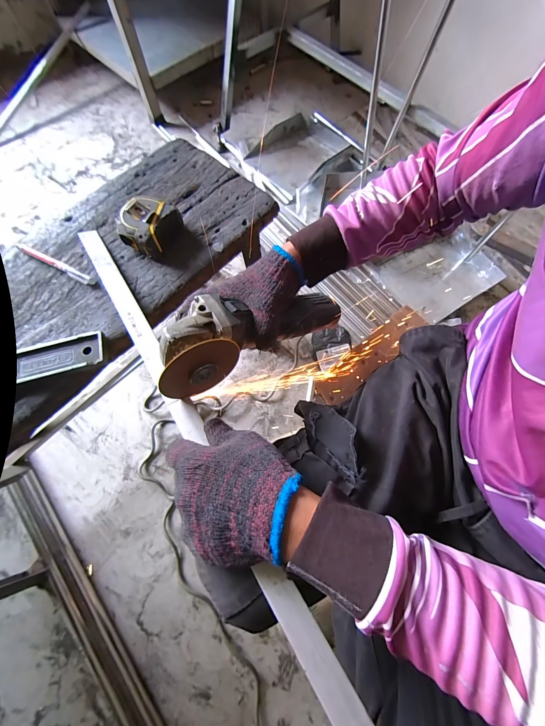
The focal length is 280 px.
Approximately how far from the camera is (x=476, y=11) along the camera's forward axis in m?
0.811

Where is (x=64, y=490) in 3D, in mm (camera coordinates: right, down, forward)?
(-496, 304, 675)

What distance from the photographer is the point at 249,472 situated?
0.745 feet

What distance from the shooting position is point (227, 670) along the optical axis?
56.7 cm

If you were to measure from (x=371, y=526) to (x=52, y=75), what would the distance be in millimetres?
1978

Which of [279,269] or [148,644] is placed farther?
[148,644]

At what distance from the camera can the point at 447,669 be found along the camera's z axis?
17.5cm

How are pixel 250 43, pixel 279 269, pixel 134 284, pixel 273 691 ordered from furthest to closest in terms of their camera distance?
pixel 250 43 → pixel 273 691 → pixel 134 284 → pixel 279 269

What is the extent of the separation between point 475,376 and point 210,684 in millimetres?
751

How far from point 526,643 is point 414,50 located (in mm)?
1571

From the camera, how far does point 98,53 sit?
1120 millimetres

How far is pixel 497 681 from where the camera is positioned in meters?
0.165

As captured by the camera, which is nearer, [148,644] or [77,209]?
[77,209]

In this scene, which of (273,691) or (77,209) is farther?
(273,691)

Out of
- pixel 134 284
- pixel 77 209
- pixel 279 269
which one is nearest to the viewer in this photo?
pixel 279 269

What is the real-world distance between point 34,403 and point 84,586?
20.06 inches

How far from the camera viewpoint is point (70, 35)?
111.9 cm

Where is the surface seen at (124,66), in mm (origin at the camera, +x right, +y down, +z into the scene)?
(-547, -1094, 1045)

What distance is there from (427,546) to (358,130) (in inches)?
54.38

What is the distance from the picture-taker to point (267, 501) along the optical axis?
0.213 meters

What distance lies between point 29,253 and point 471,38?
1366 mm

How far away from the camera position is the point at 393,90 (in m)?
0.783

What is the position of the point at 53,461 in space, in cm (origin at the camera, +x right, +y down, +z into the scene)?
(-53.6, 24.1, 69.3)
